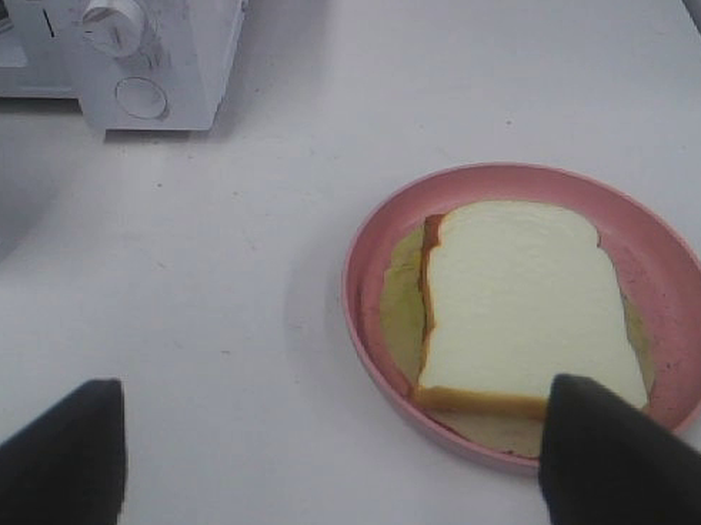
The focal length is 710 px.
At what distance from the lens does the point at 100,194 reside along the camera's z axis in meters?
0.497

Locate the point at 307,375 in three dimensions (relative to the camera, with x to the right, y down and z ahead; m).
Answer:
(-0.024, 0.063, 0.400)

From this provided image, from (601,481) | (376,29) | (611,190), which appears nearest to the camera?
(601,481)

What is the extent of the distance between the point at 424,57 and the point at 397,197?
0.668ft

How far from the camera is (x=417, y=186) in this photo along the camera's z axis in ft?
1.495

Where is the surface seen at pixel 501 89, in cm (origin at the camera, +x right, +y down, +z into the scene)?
(12.1, -13.9, 57.1)

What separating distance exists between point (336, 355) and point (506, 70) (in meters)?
0.308

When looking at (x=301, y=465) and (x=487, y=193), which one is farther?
(x=487, y=193)

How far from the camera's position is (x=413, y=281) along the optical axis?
41.6 cm

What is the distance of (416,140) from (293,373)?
0.713 feet

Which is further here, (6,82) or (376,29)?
(376,29)

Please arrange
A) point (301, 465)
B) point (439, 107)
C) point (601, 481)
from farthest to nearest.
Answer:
point (439, 107) > point (301, 465) > point (601, 481)

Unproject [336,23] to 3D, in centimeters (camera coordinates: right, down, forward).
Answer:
(-1.3, -21.4, 63.4)

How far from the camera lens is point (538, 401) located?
1.133 ft

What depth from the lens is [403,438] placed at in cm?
37.6

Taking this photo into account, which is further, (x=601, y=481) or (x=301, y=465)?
(x=301, y=465)

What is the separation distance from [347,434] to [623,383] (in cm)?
13.9

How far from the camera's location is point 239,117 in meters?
0.550

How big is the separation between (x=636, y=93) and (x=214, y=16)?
33.0 centimetres

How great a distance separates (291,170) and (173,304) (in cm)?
13.7

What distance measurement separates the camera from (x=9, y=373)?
40.4cm

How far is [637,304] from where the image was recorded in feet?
1.384

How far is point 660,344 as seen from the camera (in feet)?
1.319
